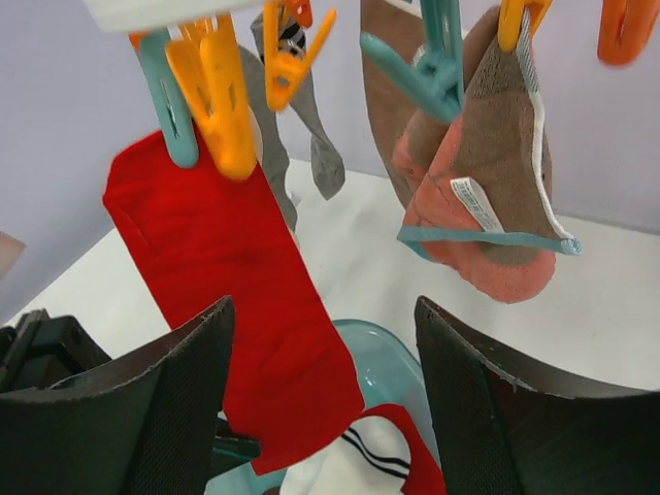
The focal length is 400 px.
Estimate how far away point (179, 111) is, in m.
0.18
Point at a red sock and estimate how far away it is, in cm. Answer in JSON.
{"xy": [227, 279], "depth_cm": 21.1}
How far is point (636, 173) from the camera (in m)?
0.57
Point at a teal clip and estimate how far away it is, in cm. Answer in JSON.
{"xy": [171, 114], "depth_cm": 17.8}
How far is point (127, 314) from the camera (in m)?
0.62
